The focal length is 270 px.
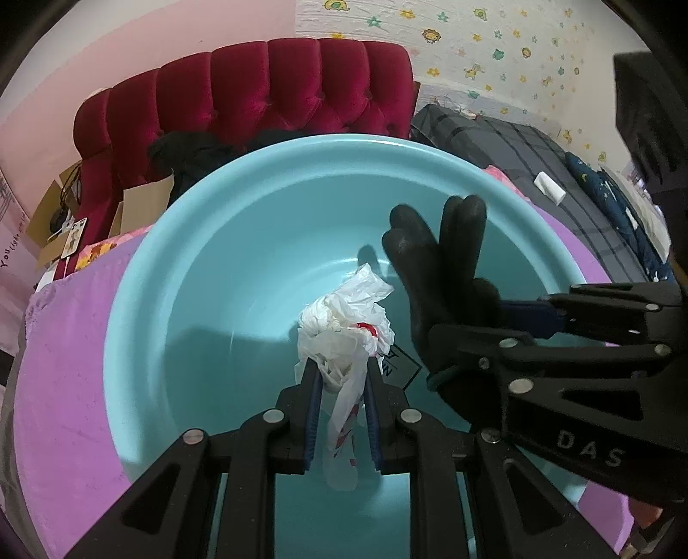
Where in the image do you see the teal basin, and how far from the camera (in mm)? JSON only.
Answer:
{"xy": [142, 301], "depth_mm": 99}

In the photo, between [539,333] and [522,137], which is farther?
[522,137]

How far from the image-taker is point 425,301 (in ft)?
0.42

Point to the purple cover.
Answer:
[65,387]

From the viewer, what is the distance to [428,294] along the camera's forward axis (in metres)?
0.13

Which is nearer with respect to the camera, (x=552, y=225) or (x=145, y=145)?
(x=552, y=225)

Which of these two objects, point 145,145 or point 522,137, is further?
point 522,137

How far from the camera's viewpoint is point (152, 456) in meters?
0.07

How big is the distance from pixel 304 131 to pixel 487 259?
831mm

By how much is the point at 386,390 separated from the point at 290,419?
0.119ft

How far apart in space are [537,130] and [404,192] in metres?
1.91

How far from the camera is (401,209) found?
0.16 m

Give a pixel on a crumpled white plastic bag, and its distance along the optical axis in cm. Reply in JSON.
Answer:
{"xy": [344, 327], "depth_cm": 12.3}

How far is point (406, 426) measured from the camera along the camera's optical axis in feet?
0.23

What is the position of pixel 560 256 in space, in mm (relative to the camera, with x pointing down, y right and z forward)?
(-28, 152, 132)

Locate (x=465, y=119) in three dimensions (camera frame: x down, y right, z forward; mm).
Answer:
(-805, 571, 894)

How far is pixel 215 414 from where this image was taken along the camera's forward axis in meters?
0.12

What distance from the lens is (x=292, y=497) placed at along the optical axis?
4.40 inches

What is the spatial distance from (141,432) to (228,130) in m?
0.88

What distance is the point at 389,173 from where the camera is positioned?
17.9 centimetres
